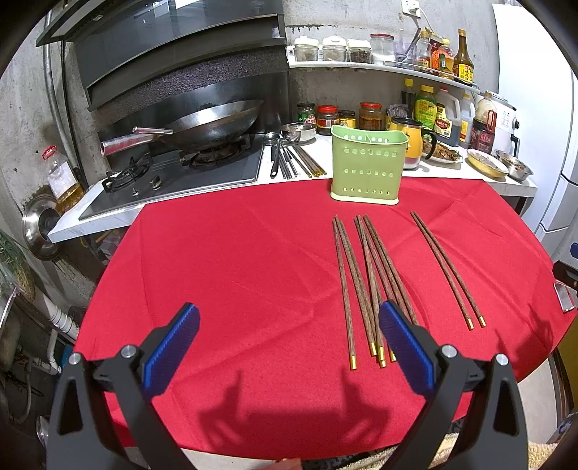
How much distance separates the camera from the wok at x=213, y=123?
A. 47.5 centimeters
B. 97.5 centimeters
A
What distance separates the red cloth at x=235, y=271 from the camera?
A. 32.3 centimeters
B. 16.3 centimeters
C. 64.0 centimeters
A
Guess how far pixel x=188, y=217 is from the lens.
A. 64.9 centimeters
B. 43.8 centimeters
B
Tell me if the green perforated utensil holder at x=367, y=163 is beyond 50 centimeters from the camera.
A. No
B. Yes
A
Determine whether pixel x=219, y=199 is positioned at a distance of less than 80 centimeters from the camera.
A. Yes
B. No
A
